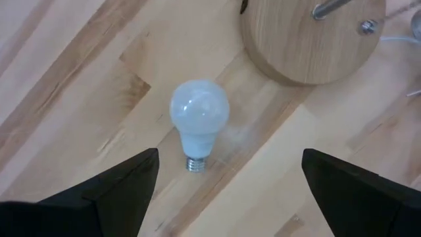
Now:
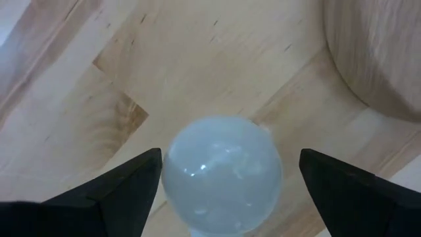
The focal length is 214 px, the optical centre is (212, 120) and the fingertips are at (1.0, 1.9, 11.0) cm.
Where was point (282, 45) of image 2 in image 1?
[223, 46]
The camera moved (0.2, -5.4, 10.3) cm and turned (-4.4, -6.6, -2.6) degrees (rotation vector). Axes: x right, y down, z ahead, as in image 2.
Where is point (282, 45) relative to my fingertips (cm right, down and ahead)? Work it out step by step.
In image 1: (223, 46)
Lens distortion: small
With the camera's turn undone = (223, 46) rotated by (4.4, 6.6, 2.6) degrees = (253, 27)
Parallax in x = 253 - 282 = -29 px
Pixels from centre = 253 - 212 = 41 px
Depth = (focal length · move right - pixels from centre · move ahead) / parallax = (214 · 0.2 - 41 · 10.3) / (-29) = (42.8 - 422.3) / (-29) = -379.5 / (-29) = 13.1 cm
Right of the camera = (x - centre x) · depth / focal length = (282 - 212) · 13.1 / 214 = 4.3 cm
Down from the camera = (y - centre y) · depth / focal length = (45 - 120) · 13.1 / 214 = -4.6 cm
Offset = (right, down, depth) - fingertips = (4.3, -4.6, 13.1) - (1.0, 1.9, 11.0) = (3.3, -6.5, 2.1) cm
Between the fingers? no
